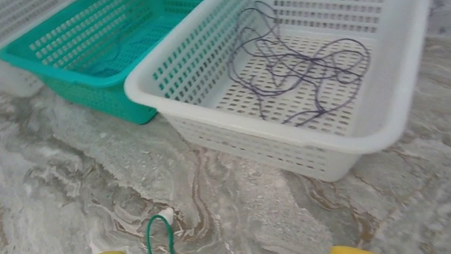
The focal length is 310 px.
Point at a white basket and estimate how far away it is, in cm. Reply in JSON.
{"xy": [369, 1], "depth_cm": 44.0}
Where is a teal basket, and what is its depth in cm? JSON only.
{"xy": [83, 51], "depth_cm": 53.9}
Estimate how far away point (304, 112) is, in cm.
38.4
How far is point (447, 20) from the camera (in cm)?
45.7
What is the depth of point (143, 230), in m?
0.323
